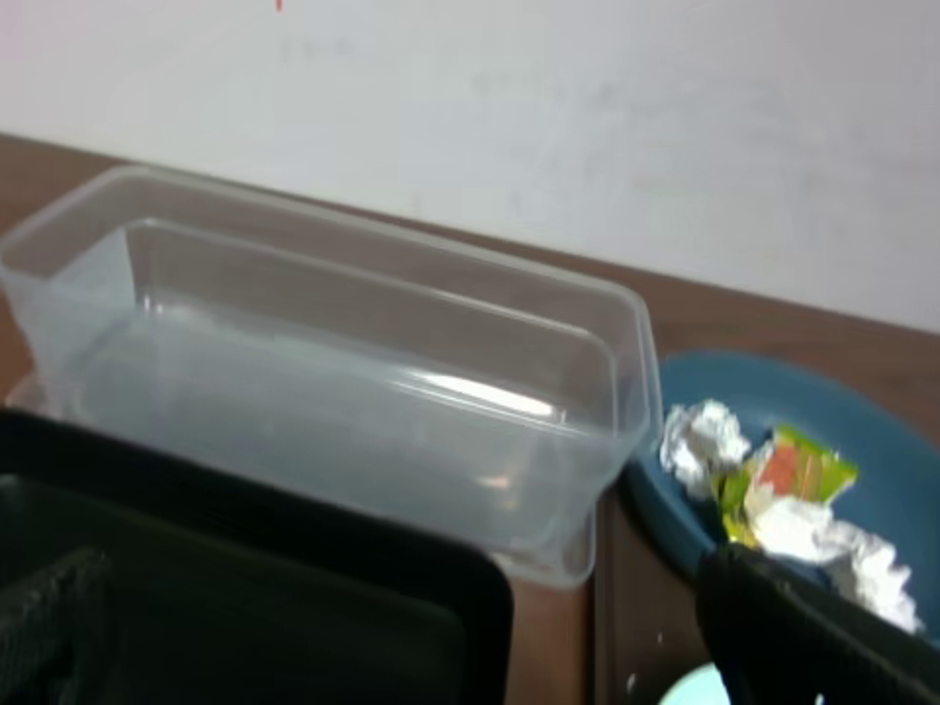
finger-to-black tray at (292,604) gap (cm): 22.1
